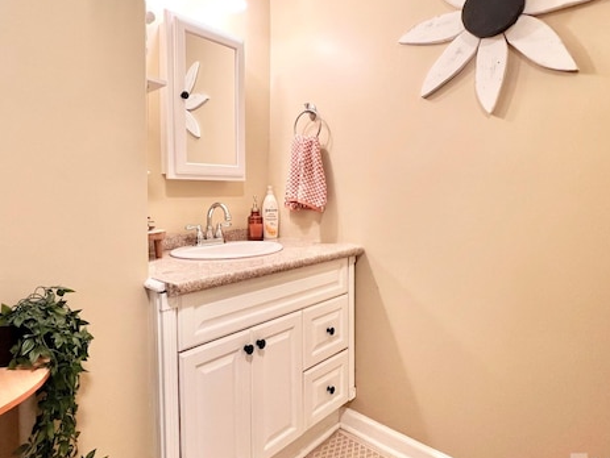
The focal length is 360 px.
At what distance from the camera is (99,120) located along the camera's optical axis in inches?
36.0

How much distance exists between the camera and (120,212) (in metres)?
0.98

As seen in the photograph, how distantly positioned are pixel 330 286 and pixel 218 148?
850 millimetres

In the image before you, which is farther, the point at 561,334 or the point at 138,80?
the point at 561,334

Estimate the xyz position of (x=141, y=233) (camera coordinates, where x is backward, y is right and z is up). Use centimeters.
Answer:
(-104, -49, -1)

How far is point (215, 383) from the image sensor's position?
1161 millimetres

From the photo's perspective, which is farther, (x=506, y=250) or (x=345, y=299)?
(x=345, y=299)

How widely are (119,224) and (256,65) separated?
1.30 m

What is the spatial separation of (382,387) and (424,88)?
1310 millimetres

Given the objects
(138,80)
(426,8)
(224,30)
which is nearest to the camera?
(138,80)

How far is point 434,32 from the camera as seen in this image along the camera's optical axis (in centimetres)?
140

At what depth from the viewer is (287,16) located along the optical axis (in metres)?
1.87

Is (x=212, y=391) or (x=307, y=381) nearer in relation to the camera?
(x=212, y=391)

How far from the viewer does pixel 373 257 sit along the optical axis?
1.68m

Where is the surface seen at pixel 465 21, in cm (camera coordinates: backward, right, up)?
(-131, 58, 75)

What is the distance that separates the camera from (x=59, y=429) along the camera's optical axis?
766 mm

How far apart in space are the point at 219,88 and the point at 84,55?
0.88 m

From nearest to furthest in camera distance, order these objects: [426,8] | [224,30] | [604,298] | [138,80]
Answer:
1. [138,80]
2. [604,298]
3. [426,8]
4. [224,30]

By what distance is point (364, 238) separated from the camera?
5.56 ft

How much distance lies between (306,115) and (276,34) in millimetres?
521

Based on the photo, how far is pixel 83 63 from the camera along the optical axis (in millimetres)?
874

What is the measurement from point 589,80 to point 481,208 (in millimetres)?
499

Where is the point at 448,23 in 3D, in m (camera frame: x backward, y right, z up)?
(-1.37, 0.54, 0.78)
